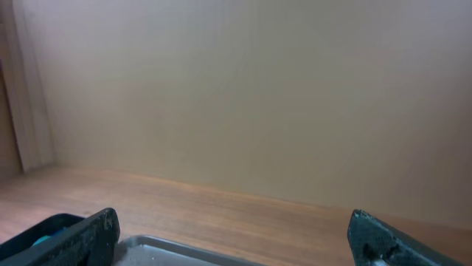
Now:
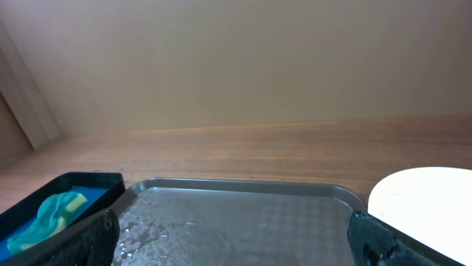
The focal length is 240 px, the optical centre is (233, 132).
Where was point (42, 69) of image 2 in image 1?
[57, 99]
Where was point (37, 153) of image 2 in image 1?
[27, 177]
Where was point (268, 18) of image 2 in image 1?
[272, 110]
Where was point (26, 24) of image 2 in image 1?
[57, 60]
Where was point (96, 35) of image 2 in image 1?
[119, 85]
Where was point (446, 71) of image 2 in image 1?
[410, 185]
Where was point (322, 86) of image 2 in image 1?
[309, 175]
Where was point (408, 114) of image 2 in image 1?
[378, 213]
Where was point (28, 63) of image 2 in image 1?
[46, 91]
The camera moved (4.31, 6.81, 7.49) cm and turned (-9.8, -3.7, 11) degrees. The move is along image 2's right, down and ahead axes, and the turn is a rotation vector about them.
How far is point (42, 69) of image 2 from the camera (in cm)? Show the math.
In image 1: (57, 99)
Lens distortion: small
Corrected for the turn = (57, 99) rotated by (9.8, 3.7, -11) degrees = (69, 91)
Parallax in x = 69 - 42 = 27 px
Pixels from centre = 69 - 233 = -164 px
Depth = (focal length * move right - pixels from centre * move ahead) / parallax = (240 * 4.31 - (-164) * 7.49) / 27 = (1034.4 - (-1228.36)) / 27 = 2262.76 / 27 = 83.8 cm
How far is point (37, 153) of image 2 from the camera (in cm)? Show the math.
In image 1: (27, 177)
Lens distortion: small
Corrected for the turn = (27, 177) rotated by (9.8, 3.7, -11) degrees = (65, 168)
Parallax in x = 65 - 37 = 28 px
Pixels from centre = 65 - 233 = -168 px
Depth = (focal length * move right - pixels from centre * move ahead) / parallax = (240 * 4.31 - (-168) * 7.49) / 28 = (1034.4 - (-1258.32)) / 28 = 2292.72 / 28 = 81.9 cm
